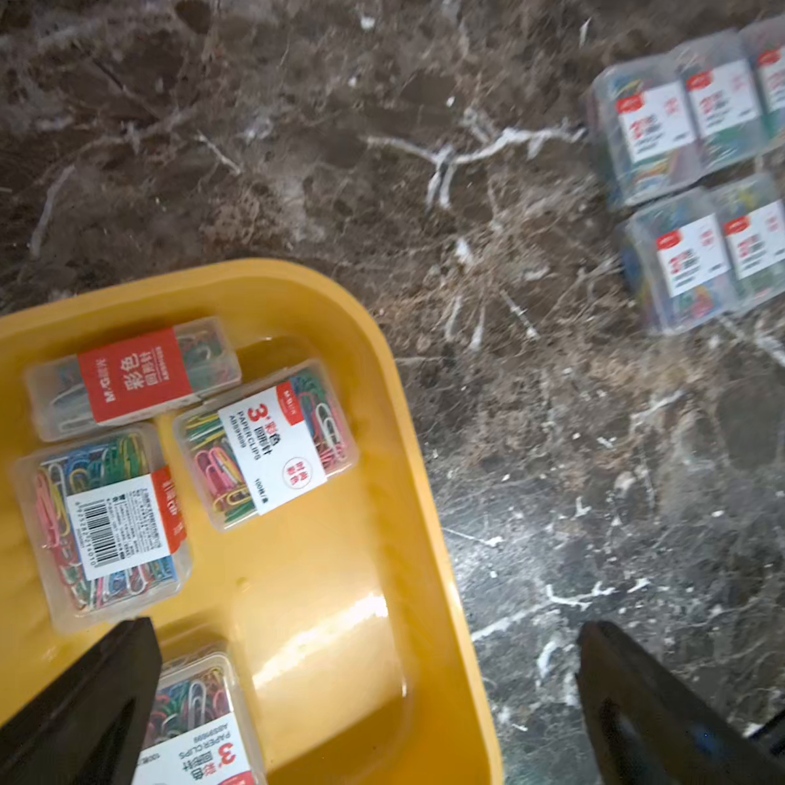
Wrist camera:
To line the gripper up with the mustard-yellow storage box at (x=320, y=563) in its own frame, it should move 2.2 cm left and 8.2 cm down.
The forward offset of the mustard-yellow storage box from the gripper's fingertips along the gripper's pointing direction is 9.7 cm.
